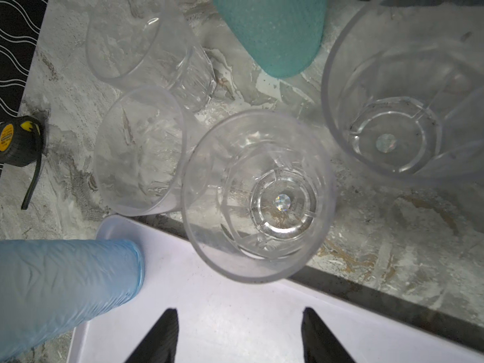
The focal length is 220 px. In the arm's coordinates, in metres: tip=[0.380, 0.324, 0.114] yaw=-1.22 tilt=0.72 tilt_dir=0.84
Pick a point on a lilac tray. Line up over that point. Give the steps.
Lilac tray: pixel (241, 349)
Going straight down, the gripper lands at: (286, 280)
Offset right in the picture: about -0.042 m
Offset up in the picture: about -0.058 m
Picture right, in the arm's axes = (cos(yaw), sin(yaw)) = (cos(-1.22), sin(-1.22)) = (0.344, -0.939)
Picture up, in the arm's axes = (-sin(yaw), cos(yaw)) = (0.939, 0.344)
Move = offset right * picture right + offset up * picture up = -0.042 * (0.344, -0.939) + (-0.058) * (0.939, 0.344) = (-0.069, 0.019) m
Goal = tip + move = (0.380, 0.324) + (-0.069, 0.019) = (0.311, 0.343) m
Distance to move = sqrt((-0.069)^2 + 0.019^2) = 0.072 m
Already lined up (within 0.02 m)? 0.072 >= 0.02, so no
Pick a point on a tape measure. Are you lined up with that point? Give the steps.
Tape measure: pixel (15, 140)
Going straight down, the gripper lands at: (286, 280)
Offset right in the picture: about -0.386 m
Offset up in the picture: about 0.158 m
Picture right, in the arm's axes = (cos(yaw), sin(yaw)) = (cos(-1.22), sin(-1.22)) = (0.344, -0.939)
Picture up, in the arm's axes = (-sin(yaw), cos(yaw)) = (0.939, 0.344)
Move = offset right * picture right + offset up * picture up = -0.386 * (0.344, -0.939) + 0.158 * (0.939, 0.344) = (0.016, 0.417) m
Goal = tip + move = (0.380, 0.324) + (0.016, 0.417) = (0.396, 0.741) m
Distance to move = sqrt(0.016^2 + 0.417^2) = 0.417 m
Lined up (within 0.02 m)? 0.417 >= 0.02, so no
